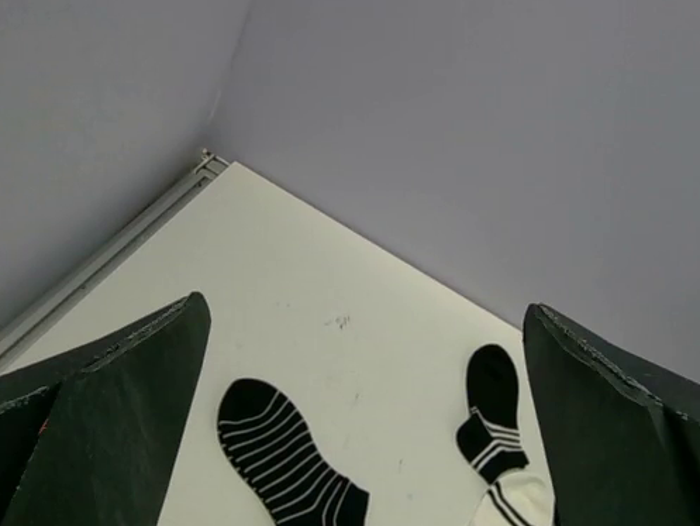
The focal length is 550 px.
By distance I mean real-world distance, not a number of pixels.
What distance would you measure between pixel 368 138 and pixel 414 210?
0.402 ft

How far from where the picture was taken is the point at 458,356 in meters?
0.744

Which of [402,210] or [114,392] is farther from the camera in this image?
[402,210]

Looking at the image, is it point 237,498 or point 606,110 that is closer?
point 237,498

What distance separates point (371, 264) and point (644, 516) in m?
0.720

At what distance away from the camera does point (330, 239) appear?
798 millimetres

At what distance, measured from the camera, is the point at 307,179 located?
2.674 ft

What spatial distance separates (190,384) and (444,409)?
0.572 metres

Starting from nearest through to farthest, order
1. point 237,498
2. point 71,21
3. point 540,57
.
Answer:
point 71,21 → point 237,498 → point 540,57

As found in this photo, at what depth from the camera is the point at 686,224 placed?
2.194ft

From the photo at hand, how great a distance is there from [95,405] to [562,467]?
9.2 centimetres

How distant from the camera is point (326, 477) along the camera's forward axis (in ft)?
1.794

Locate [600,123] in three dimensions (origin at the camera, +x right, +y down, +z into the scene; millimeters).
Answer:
(299, -166, 632)

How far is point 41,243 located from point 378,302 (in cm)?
39.8

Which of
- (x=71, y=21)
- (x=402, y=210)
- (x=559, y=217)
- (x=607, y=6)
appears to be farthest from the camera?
(x=402, y=210)

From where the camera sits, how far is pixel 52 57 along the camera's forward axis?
0.407 m

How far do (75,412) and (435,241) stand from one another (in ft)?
2.414

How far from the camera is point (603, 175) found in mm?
667

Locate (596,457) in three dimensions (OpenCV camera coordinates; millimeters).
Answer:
(44, 35, 96)

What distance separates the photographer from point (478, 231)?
773 millimetres

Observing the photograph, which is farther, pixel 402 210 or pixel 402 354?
pixel 402 210

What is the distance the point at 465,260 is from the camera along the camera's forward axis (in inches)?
31.73

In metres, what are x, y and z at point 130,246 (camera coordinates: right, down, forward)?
(-0.257, -0.020, 0.664)
